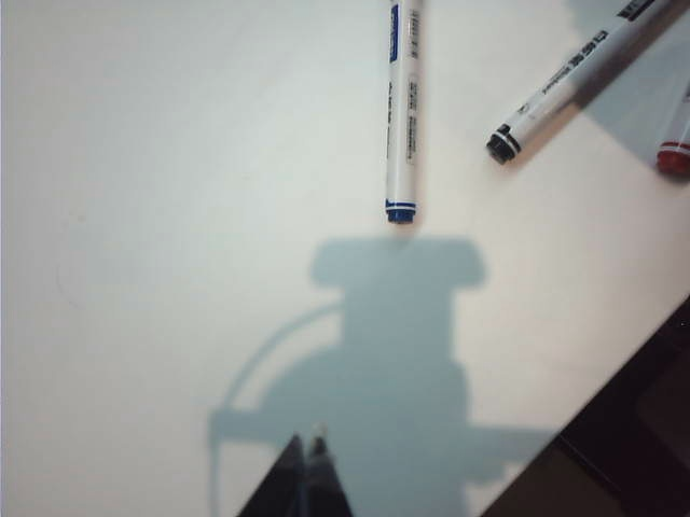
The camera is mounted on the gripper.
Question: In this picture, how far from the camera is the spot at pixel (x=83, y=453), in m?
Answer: 0.291 m

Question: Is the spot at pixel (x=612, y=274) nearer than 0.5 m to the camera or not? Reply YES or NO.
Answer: YES

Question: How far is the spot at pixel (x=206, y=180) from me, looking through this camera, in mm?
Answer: 281 mm

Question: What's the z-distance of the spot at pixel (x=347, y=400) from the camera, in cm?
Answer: 25.5 cm

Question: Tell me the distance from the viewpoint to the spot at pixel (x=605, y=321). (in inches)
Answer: 9.0 in

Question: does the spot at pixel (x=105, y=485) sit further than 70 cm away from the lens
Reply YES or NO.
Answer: NO

